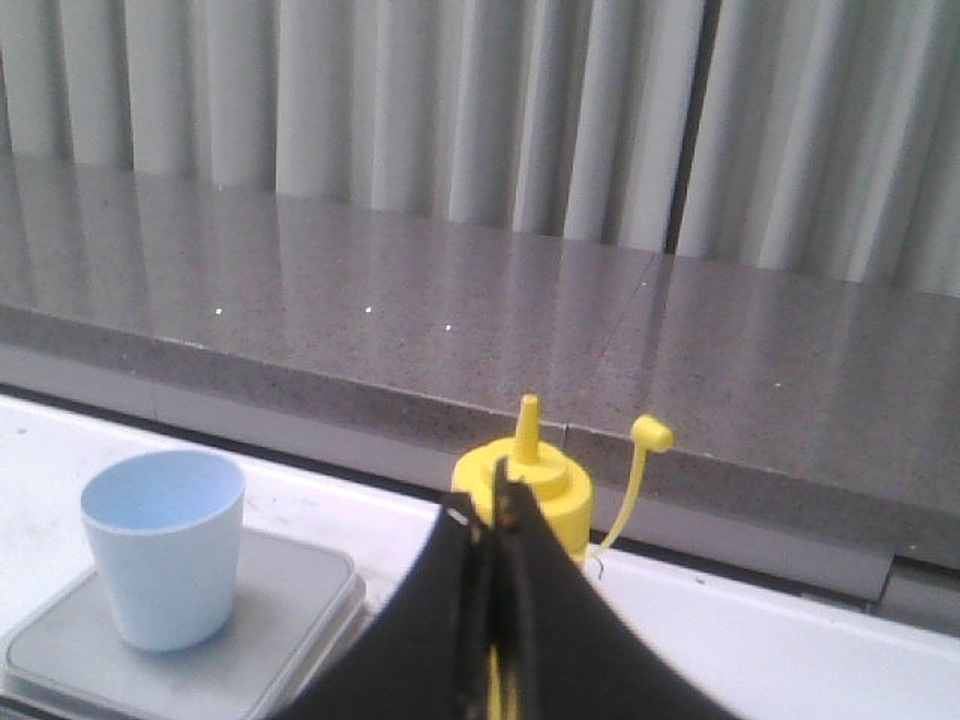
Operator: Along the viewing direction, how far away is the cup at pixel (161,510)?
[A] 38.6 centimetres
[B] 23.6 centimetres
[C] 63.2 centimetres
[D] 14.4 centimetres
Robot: [A]
